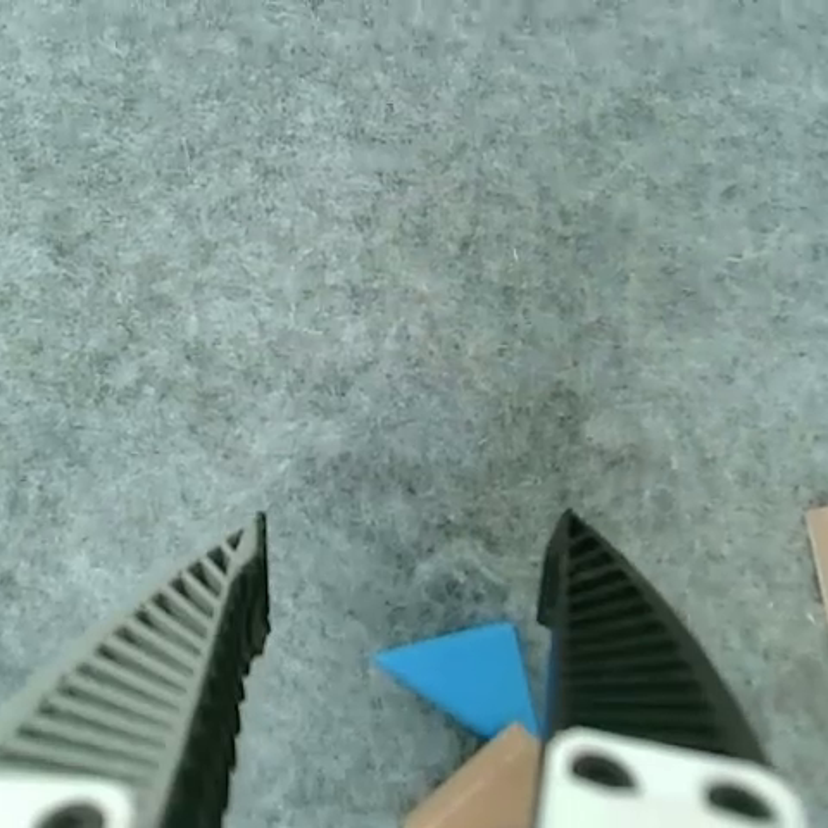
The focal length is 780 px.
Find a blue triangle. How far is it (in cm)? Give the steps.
Location: (471, 675)
Edges: (443, 634), (466, 726)
Size in the image = sqrt((466 - 443)^2 + (726 - 634)^2) = 95 px
Actual size: about 2.0 cm
Depth = focal length * actual size / size in the image = 780 * 2.0 / 95 = 16.4 cm
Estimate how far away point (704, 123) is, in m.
0.22
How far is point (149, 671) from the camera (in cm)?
9.1
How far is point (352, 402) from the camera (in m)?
0.19
